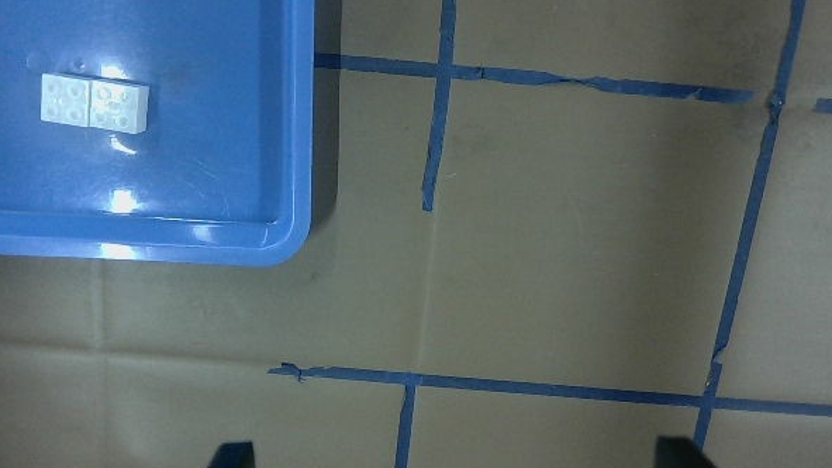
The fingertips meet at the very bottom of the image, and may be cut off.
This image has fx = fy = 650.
- wrist camera: gripper needs up or down to point at the block near x=64, y=93?
- up
- Left or right: which way must the jaws travel to line up with the block near x=64, y=93?
- left
- Estimate the distance between the camera and the block near x=64, y=93. I need it in mm.
- 444 mm
